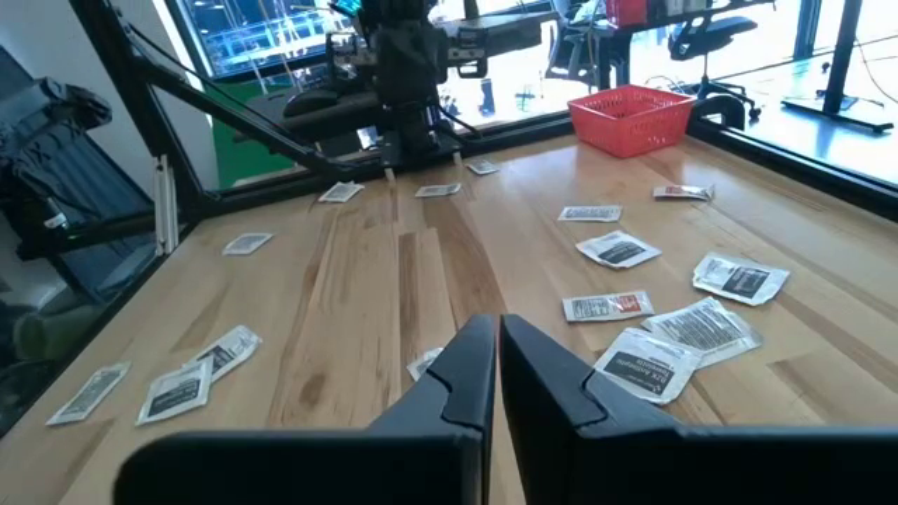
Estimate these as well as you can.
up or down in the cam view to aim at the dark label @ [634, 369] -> Down
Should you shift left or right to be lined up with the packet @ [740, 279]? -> Right
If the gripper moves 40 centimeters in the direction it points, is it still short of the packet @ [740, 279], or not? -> No
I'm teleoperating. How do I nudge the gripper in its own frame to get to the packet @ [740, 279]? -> Right 19.9 centimeters / down 8.1 centimeters / forward 21.4 centimeters
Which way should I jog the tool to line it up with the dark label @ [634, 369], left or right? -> Right
